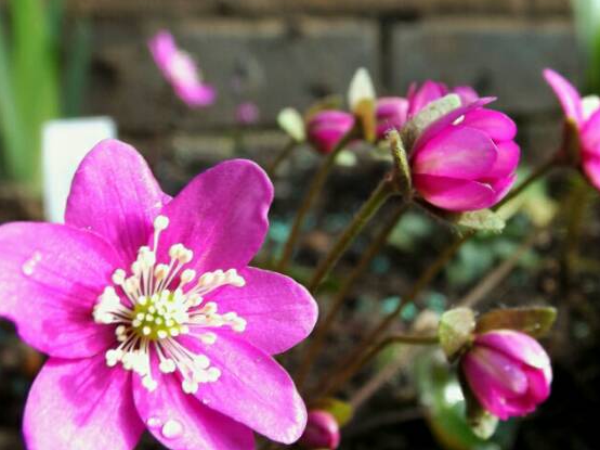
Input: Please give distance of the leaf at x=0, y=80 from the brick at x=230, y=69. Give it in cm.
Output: About 19.0 centimeters.
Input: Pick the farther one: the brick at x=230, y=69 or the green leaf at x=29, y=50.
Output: The brick.
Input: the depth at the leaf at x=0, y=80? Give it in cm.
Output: About 74.4 centimeters.
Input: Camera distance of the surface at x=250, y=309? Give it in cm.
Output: About 40.8 centimeters.
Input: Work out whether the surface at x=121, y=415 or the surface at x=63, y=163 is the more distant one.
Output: The surface at x=63, y=163.
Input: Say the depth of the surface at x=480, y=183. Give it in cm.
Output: About 39.2 centimeters.
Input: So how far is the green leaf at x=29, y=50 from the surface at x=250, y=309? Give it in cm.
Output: About 39.2 centimeters.
